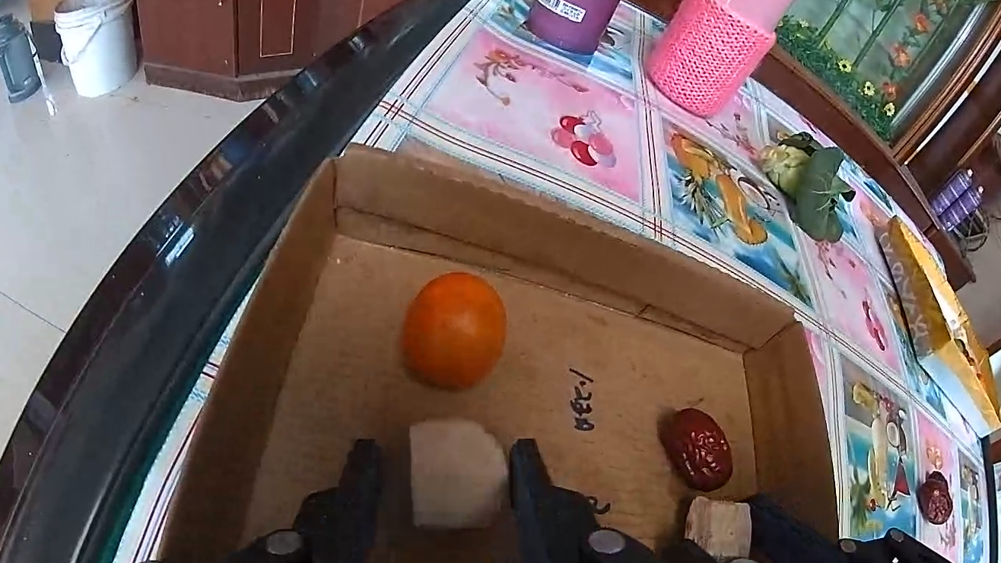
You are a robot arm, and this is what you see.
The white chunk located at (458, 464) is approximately 2.4 centimeters in width.
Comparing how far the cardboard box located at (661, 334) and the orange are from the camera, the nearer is the orange.
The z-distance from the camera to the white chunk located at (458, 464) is 11.1 centimeters.
